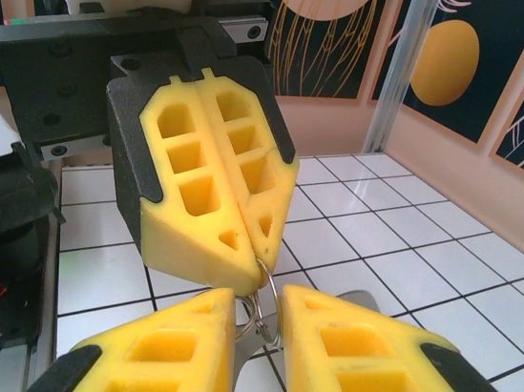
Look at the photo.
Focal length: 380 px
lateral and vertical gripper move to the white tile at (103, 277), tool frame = Left: 7in, down: 10in
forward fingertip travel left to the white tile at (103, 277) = 11in
